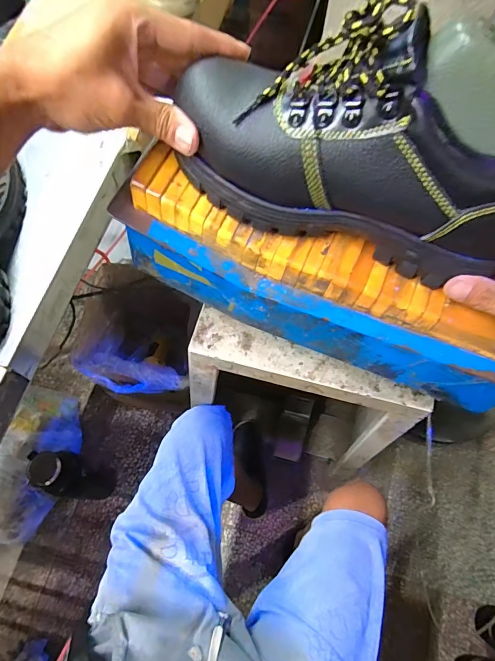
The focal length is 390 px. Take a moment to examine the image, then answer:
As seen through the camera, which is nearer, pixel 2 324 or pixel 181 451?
pixel 2 324

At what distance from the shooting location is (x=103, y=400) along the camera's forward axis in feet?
3.611

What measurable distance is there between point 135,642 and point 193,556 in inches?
4.27

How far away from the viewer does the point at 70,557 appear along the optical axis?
0.933 meters

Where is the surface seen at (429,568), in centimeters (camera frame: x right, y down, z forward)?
(45.8, 60.2, 90.9)

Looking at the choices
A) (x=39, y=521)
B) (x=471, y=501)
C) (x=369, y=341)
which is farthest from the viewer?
(x=471, y=501)

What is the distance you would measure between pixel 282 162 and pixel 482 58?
0.120 meters

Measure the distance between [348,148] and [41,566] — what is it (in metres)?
1.131

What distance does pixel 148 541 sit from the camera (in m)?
0.470

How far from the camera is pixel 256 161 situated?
298 mm

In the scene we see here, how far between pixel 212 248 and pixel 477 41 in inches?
8.40

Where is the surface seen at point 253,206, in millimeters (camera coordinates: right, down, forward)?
(4, -96, 328)

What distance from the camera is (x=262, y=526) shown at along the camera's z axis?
0.961 m

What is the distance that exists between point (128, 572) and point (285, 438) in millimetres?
628

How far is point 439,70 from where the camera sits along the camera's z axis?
24.0cm

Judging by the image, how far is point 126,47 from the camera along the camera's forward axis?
11.05 inches

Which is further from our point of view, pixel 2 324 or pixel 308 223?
pixel 2 324

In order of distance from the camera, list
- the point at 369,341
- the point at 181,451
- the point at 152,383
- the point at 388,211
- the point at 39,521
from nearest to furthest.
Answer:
1. the point at 388,211
2. the point at 369,341
3. the point at 181,451
4. the point at 152,383
5. the point at 39,521

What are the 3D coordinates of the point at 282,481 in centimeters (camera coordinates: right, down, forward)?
(9.6, 41.7, 101.1)

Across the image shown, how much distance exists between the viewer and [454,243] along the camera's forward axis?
0.961ft

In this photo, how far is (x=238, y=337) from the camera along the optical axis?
48.0cm

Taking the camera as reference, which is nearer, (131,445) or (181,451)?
(181,451)

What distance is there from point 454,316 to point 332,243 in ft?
0.379
